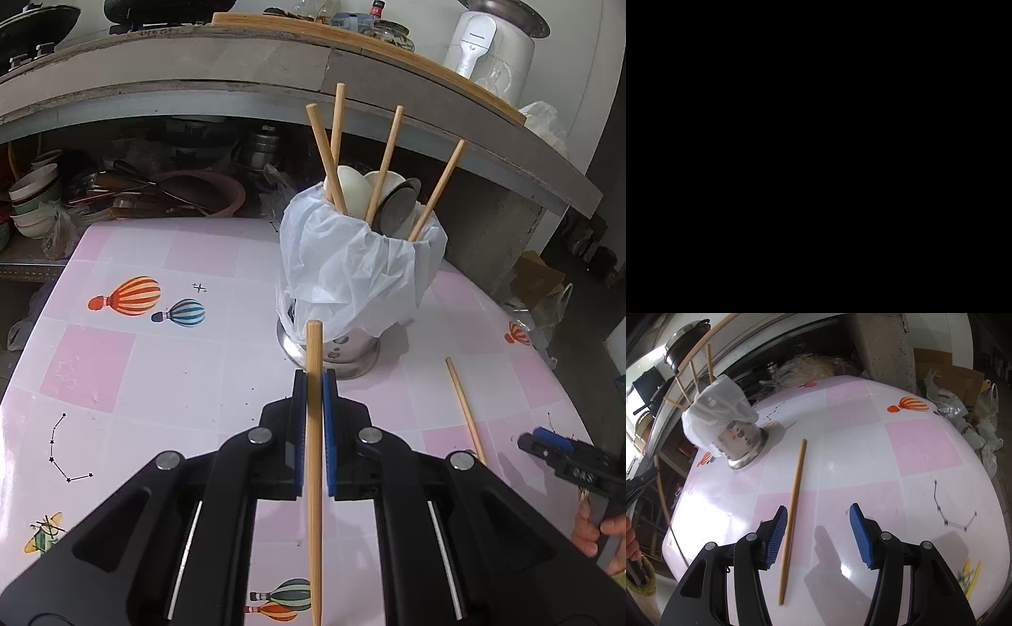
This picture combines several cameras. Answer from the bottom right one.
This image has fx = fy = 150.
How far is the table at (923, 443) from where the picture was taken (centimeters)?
I'd say 16.1 centimeters.
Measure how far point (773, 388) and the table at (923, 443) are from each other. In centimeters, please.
Looks like 67.4 centimeters.
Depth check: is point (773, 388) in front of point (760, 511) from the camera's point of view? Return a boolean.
False
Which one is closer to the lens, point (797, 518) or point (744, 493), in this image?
Point (797, 518).
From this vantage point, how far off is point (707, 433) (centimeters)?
Maybe 19.3 centimeters.
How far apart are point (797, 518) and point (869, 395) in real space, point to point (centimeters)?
Approximately 26.3 centimeters.
